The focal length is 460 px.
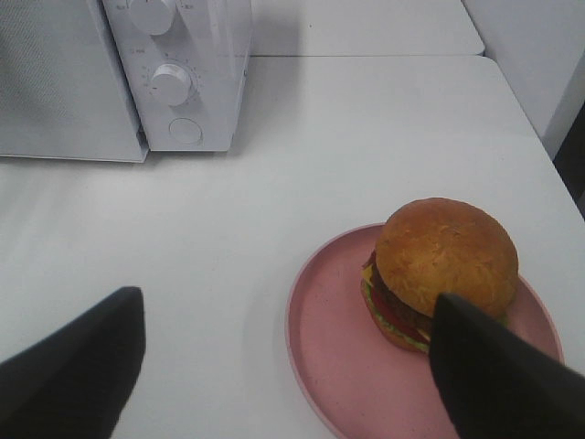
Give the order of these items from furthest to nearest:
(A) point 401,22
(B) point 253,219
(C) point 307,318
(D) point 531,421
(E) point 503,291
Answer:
(A) point 401,22 > (B) point 253,219 > (C) point 307,318 > (E) point 503,291 > (D) point 531,421

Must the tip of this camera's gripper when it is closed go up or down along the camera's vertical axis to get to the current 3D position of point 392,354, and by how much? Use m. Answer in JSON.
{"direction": "down", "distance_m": 0.074}

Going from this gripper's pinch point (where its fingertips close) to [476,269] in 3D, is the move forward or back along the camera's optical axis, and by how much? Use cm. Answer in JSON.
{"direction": "forward", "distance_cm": 17.7}

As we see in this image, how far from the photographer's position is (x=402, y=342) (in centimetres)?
33.6

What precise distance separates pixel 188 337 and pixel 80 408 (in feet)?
1.031

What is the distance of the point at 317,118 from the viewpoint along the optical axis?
0.563m

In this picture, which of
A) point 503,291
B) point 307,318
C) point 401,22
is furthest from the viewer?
point 401,22

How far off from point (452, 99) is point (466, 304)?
1.719ft

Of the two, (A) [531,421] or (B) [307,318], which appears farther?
(B) [307,318]

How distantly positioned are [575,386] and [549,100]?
1.727 feet

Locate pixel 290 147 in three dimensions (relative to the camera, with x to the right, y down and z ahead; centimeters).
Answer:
(-0.3, -6.5, 52.8)

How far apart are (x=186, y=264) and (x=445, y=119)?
349mm

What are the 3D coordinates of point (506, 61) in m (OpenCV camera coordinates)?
(0.286, -0.190, 0.618)

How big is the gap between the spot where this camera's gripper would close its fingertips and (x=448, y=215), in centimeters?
22.3

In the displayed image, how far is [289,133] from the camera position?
1.792ft

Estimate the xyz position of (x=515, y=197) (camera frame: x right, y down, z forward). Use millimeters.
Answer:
(223, -7, 463)

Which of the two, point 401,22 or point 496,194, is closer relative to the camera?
point 496,194

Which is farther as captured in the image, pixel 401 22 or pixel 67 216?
pixel 401 22

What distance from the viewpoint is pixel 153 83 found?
0.441 meters

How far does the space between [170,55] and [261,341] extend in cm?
27.5

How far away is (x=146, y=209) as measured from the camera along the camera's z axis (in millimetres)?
468

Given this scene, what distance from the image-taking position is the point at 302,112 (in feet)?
1.876

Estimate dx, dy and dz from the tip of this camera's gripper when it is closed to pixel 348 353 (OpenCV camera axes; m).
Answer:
(0.037, 0.073, 0.228)

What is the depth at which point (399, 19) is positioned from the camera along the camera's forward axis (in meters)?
0.728

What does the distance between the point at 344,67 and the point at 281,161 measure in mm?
211

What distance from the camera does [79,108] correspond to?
1.572ft

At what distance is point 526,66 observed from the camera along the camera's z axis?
569mm
